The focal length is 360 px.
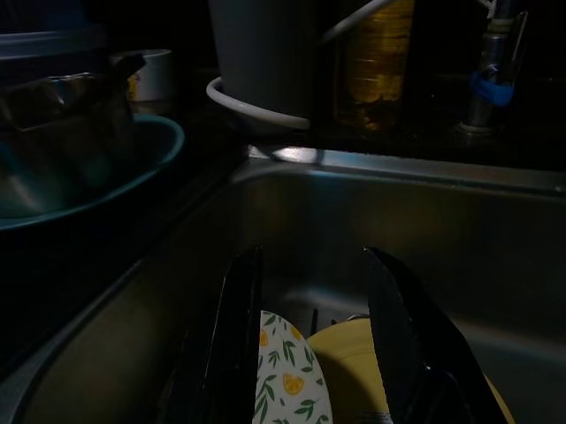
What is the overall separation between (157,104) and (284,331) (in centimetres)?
37.5

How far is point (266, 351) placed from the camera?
0.900ft

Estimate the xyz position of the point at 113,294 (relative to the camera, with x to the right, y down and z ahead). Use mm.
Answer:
(-120, 63, 253)

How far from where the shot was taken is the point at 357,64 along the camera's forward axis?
40.7 cm

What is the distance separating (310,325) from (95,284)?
0.28m

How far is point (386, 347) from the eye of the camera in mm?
85

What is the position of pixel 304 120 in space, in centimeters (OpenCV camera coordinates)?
(2.5, -9.4, 39.3)

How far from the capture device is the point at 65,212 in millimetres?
259

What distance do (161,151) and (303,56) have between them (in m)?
0.18

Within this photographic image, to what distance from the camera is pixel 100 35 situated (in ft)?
1.54

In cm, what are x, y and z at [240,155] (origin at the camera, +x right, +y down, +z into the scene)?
(-5.0, -6.1, 42.9)

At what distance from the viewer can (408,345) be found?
0.07 m

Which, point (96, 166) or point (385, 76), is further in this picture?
point (385, 76)

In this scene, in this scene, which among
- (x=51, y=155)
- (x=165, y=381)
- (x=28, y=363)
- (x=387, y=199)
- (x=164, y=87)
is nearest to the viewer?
(x=28, y=363)

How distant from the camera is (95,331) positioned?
23.7 centimetres

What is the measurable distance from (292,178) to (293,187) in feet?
0.03

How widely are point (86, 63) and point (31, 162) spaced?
28.9cm

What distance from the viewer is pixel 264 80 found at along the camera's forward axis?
384 mm

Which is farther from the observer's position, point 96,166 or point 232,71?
point 232,71

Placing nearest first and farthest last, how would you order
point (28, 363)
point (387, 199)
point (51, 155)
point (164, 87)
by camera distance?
point (28, 363), point (51, 155), point (387, 199), point (164, 87)

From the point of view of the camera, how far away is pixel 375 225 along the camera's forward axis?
399 mm

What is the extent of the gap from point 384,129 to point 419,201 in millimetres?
103

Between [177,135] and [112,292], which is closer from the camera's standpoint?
[112,292]
